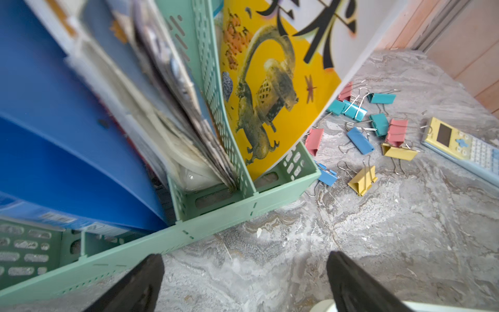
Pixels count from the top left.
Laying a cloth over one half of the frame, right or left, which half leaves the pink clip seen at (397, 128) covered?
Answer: right
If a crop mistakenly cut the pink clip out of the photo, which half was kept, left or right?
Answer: left
